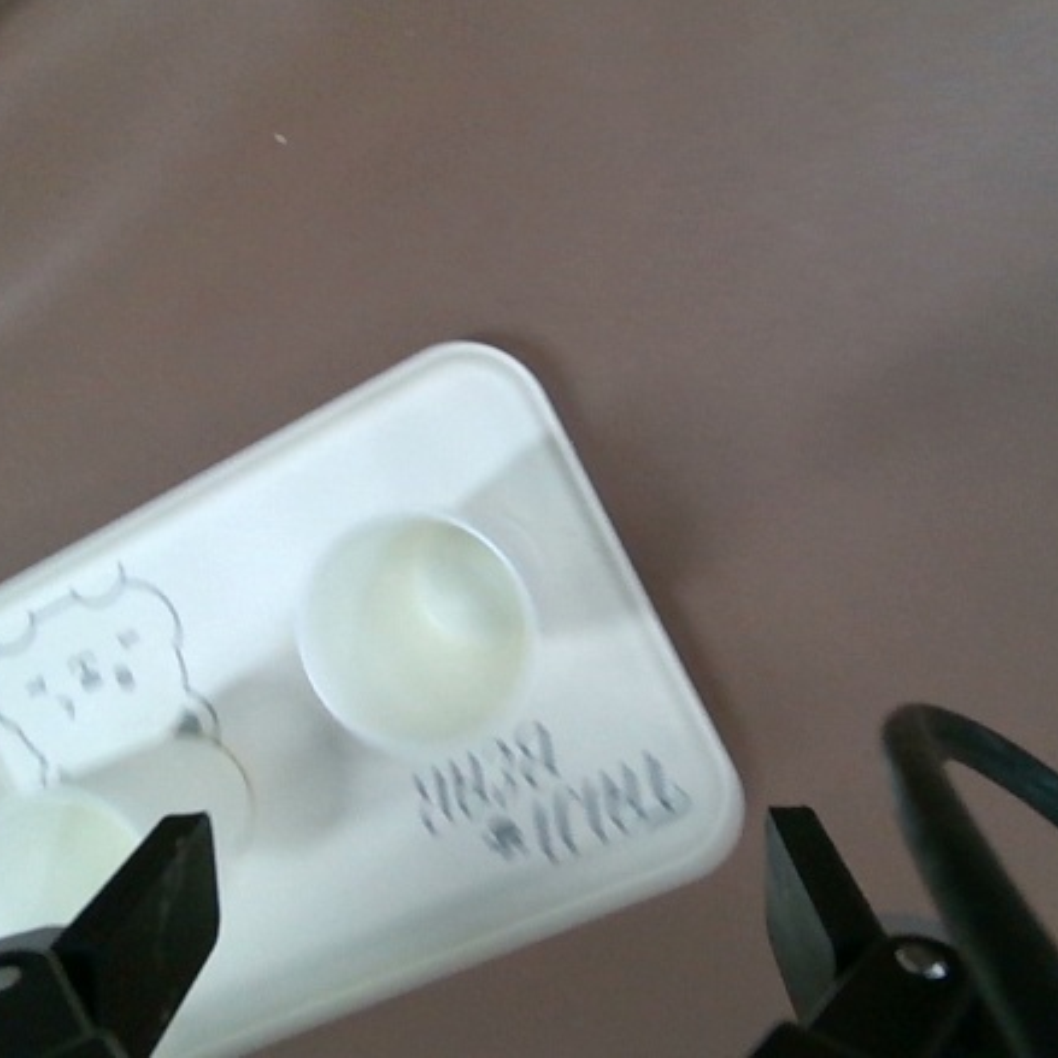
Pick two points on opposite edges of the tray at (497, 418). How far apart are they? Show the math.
True span ≈ 22.8 cm
Edges: (174, 492), (422, 982)
Span in the image = sqrt((422 - 174)^2 + (982 - 492)^2) = 549 px
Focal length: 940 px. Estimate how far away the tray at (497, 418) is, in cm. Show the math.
Distance from the camera = focal length * true span / span in the image = 940 * 22.8 / 549 = 39.0 cm
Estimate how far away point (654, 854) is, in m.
0.36
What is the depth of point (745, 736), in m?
0.35
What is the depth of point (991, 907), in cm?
9.0
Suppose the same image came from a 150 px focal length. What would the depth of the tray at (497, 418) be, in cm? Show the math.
Distance from the camera = focal length * true span / span in the image = 150 * 22.8 / 549 = 6.2 cm
